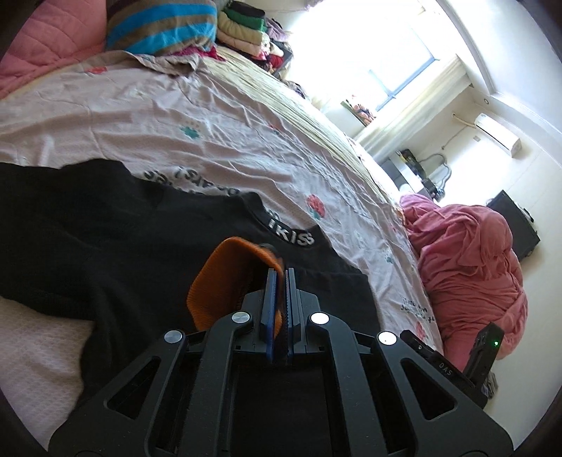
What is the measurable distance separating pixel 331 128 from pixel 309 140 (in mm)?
861

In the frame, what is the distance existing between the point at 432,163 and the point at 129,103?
361.4 cm

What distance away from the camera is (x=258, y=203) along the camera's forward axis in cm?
29.9

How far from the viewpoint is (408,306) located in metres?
0.476

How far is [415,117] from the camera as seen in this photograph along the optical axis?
232.2 cm

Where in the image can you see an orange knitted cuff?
(225, 281)

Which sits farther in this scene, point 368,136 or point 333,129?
point 368,136

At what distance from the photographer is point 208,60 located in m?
0.694

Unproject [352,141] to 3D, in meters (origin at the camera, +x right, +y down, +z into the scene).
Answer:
(0.568, -0.655, 1.552)

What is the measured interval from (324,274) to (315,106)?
263.9cm

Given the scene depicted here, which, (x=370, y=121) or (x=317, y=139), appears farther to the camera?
(x=370, y=121)

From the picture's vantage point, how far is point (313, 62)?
2.105 meters

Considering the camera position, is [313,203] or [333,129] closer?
[313,203]

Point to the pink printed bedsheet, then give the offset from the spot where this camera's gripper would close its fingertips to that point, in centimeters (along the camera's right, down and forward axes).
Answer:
(228, 122), offset (-11.1, -25.3, 29.0)

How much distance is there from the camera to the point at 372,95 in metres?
2.567

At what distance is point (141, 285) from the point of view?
0.137 meters

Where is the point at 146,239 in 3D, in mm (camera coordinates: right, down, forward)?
(-119, 13, 165)

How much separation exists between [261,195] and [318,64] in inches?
105.64

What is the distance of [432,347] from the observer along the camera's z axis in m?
0.451
